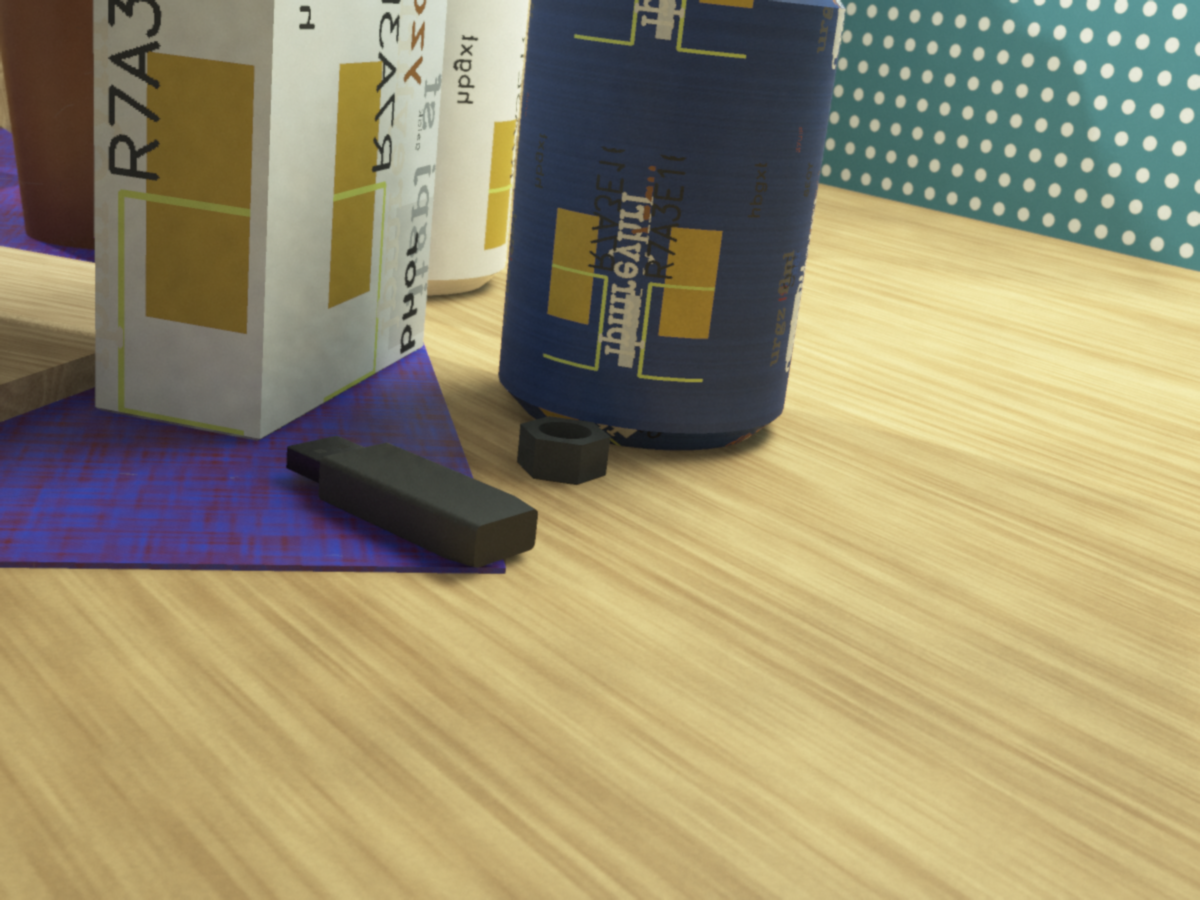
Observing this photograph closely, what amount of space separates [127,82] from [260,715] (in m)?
0.140

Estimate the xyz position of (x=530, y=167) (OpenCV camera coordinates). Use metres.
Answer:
(-0.015, -0.060, 0.301)

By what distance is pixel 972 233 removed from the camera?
674mm

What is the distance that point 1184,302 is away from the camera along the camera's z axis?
1.822 feet

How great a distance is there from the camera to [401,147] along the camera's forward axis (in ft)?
1.066

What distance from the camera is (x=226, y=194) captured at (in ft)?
0.879

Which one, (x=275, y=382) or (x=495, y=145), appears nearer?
(x=275, y=382)

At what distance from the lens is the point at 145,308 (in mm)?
279

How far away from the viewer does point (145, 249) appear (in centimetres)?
27.6

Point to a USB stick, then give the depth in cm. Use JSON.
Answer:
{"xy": [418, 499], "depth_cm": 23.8}

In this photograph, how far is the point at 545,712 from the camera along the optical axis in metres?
0.193

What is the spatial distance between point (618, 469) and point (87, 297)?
0.476 feet

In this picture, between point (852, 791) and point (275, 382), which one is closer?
point (852, 791)

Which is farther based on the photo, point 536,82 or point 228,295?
point 536,82

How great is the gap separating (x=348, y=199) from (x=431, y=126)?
0.048m

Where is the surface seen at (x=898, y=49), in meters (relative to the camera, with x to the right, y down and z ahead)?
(0.157, -0.210, 0.744)

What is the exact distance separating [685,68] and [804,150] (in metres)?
0.034

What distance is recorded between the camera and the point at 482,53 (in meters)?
0.400
